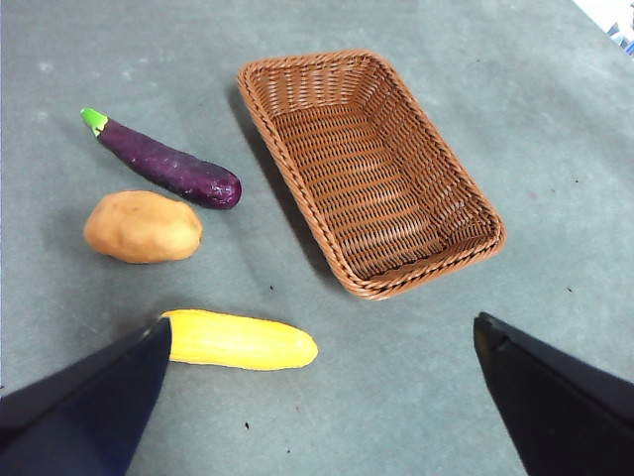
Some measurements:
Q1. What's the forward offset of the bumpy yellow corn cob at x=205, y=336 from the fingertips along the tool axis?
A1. Approx. 18.3 cm.

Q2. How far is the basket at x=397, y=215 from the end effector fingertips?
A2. Approx. 38.2 cm.

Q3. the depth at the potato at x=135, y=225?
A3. Approx. 36.5 cm.

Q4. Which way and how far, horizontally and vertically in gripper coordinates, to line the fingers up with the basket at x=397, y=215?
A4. Right by 8.2 cm / down by 8.0 cm.

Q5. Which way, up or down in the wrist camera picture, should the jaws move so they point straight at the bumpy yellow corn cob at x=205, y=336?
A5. Down.

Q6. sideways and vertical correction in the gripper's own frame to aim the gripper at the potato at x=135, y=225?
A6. Left by 15.3 cm / down by 4.6 cm.

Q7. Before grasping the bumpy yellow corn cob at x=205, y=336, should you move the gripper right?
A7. Nope.

